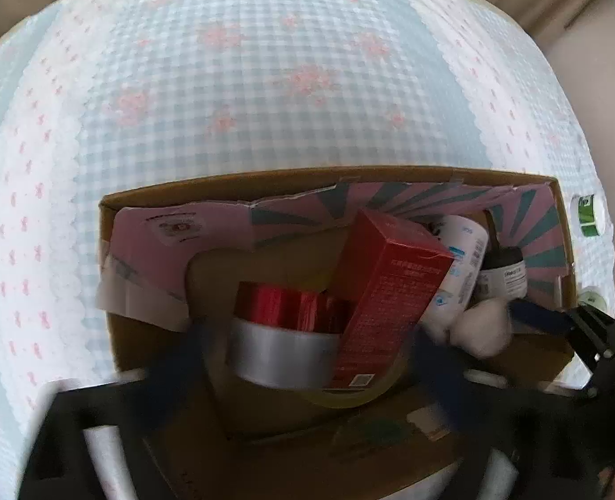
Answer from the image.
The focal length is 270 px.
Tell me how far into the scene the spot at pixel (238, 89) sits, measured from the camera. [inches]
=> Around 8.9 in.
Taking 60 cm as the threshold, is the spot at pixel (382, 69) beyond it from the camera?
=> No.
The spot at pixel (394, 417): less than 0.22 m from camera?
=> Yes.
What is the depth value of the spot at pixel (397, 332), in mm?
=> Around 136 mm.
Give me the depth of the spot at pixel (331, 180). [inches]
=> Around 4.7 in.
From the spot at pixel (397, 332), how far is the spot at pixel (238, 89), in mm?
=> Around 246 mm.
